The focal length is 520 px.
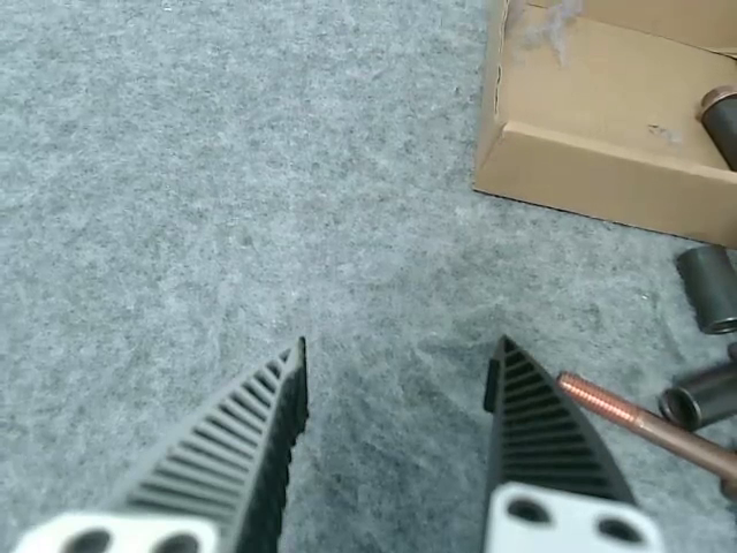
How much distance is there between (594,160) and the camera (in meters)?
0.206

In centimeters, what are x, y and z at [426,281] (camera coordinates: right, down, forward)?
(2.2, 0.1, 19.5)

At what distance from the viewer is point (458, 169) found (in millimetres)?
218

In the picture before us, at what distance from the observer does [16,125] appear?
0.718 feet

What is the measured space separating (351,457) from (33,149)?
178 millimetres

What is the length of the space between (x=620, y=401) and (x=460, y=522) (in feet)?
0.223

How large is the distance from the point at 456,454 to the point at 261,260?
9.8cm

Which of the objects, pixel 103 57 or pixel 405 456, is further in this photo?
pixel 103 57

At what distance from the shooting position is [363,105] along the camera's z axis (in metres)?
0.230

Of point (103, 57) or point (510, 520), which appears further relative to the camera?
point (103, 57)

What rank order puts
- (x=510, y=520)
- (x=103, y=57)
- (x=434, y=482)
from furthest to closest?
(x=103, y=57), (x=434, y=482), (x=510, y=520)

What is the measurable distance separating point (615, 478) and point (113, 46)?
0.262 meters

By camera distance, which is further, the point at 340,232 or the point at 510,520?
the point at 340,232

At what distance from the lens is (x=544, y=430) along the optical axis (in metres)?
0.099

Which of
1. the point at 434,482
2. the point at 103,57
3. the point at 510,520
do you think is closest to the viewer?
the point at 510,520

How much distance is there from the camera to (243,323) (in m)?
0.185

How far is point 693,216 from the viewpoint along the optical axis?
0.701 ft

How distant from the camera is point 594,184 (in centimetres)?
21.2

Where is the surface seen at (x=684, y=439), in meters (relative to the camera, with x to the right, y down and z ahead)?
(0.105, 0.052, 0.172)

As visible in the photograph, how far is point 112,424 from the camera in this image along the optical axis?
0.168 metres

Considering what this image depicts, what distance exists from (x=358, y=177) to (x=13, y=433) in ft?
0.491

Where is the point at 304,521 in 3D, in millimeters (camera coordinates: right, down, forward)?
(-19, 73, 159)

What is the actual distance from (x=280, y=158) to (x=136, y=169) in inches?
2.29
